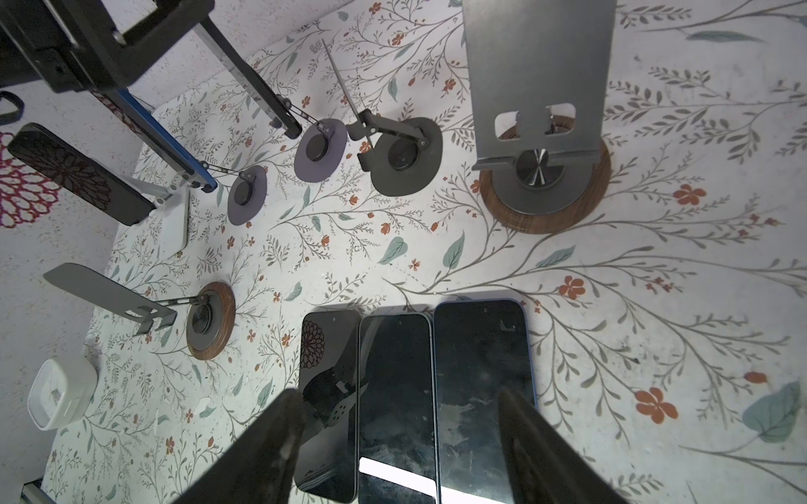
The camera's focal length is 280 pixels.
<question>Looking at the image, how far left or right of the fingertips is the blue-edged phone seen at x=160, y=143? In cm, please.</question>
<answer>Best guess: 25.9 centimeters left.</answer>
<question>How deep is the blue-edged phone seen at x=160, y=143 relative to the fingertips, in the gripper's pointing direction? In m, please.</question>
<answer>About 0.251 meters, forward only.</answer>
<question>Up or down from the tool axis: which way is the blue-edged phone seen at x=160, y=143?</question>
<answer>Move up.</answer>
